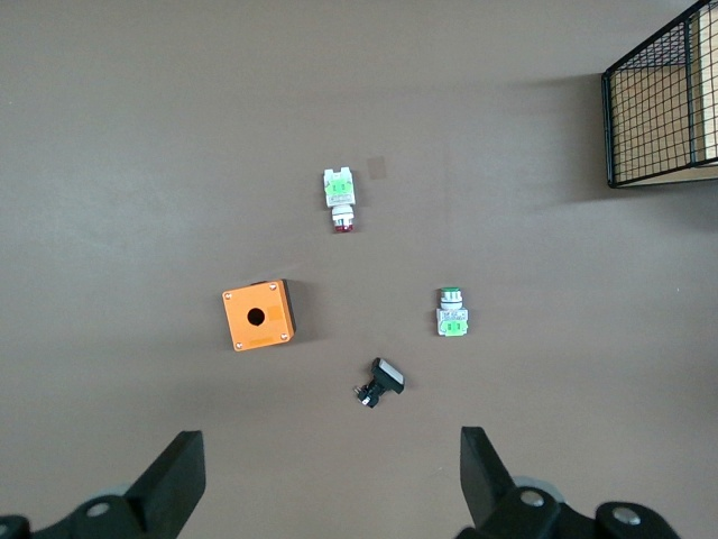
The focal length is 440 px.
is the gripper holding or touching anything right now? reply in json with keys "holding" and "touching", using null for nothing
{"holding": null, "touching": null}

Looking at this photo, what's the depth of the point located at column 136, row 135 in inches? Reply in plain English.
The z-distance from the camera to the point located at column 136, row 135 is 23.1 in.

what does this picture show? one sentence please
a few small electrical-looking parts and an orange box with a hole in it are spread out on a plain grey-brown surface, with black gripper fingers at the bottom and part of a black wire basket at the top right.

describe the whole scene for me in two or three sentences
the view looks down on a plain grey-brown surface with an orange box on the left, two white and green parts, one with a red end and one with a green end, and a small black part nearer the gripper. a black wire mesh basket with a light wood-coloured base is partly visible in the top right corner. two dark gripper fingers reach in from the bottom corners, open and empty.

